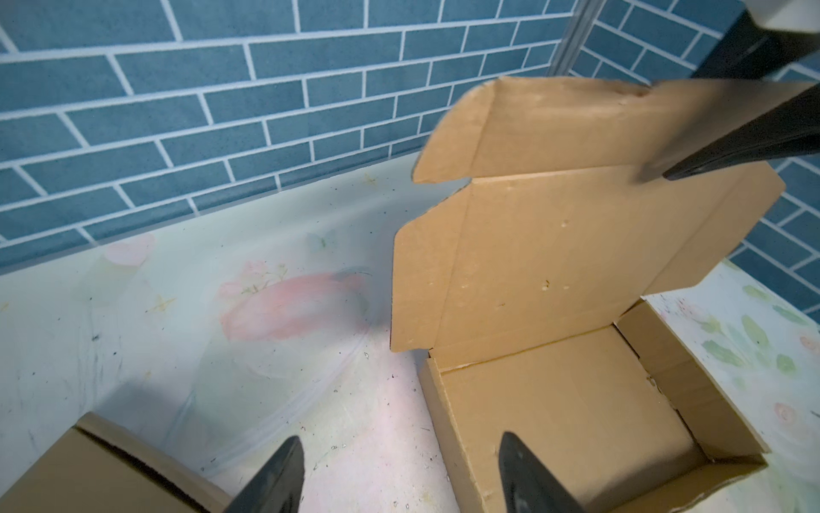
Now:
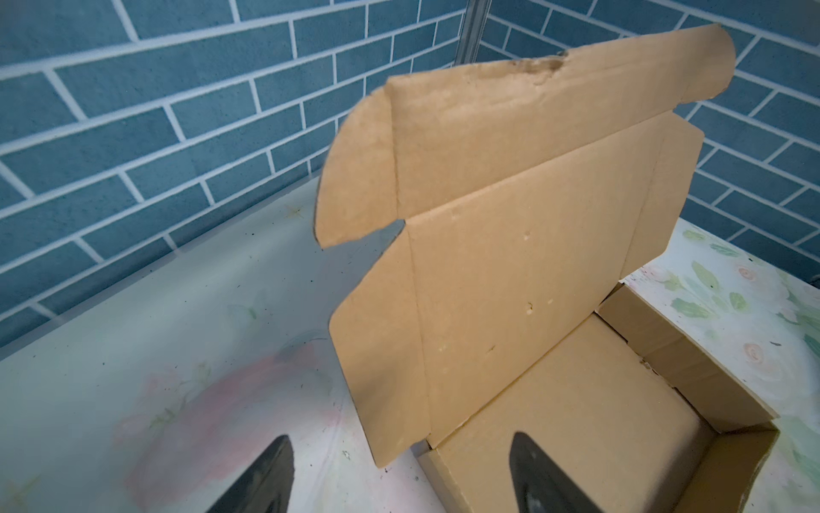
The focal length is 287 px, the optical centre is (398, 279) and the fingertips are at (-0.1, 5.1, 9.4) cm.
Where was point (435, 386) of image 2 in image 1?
[449, 313]
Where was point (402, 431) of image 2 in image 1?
[414, 334]
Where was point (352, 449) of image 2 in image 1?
[371, 353]
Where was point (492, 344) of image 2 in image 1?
[503, 301]
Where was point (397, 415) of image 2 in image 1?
[415, 320]
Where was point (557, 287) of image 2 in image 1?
[577, 278]
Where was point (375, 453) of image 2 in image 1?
[392, 341]
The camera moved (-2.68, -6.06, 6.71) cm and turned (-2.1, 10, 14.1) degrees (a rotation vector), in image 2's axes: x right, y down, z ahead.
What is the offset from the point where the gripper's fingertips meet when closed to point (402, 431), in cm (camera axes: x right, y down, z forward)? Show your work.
In image 1: (414, 334)
Lens distortion: small
With the camera's turn undone = (414, 334) rotated by (2.1, -10, -14.1) degrees = (376, 324)
Parallax in y = 324 - 431 = -107 px
Pixels from centre = 324 - 279 = 45 px
Depth = (focal length * move down - pixels from centre * move ahead) / parallax = (287 * (-6.06) - 45 * 6.71) / (-107) = (-1739.22 - 301.95) / (-107) = -2041.17 / (-107) = 19.1 cm
Right of the camera ≈ 0.2 cm
Down from the camera ≈ 9.4 cm
From the fingertips = (right, down, depth) - fingertips = (0.2, 9.4, 19.1) - (-0.1, 5.1, 9.4) = (0.3, 4.3, 9.7) cm
Between the fingers? no
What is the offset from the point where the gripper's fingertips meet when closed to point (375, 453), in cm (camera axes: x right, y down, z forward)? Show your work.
In image 1: (392, 341)
Lens distortion: small
With the camera's turn undone = (392, 341) rotated by (2.1, -10, -14.1) degrees = (356, 337)
Parallax in y = 337 - 453 = -116 px
Pixels from centre = 337 - 279 = 58 px
Depth = (focal length * move down - pixels from centre * move ahead) / parallax = (287 * (-6.06) - 58 * 6.71) / (-116) = (-1739.22 - 389.18) / (-116) = -2128.4 / (-116) = 18.3 cm
Right of the camera ≈ -1.5 cm
Down from the camera ≈ 10.2 cm
From the fingertips = (right, down, depth) - fingertips = (-1.5, 10.2, 18.3) - (-0.1, 5.1, 9.4) = (-1.4, 5.1, 8.9) cm
Between the fingers? no
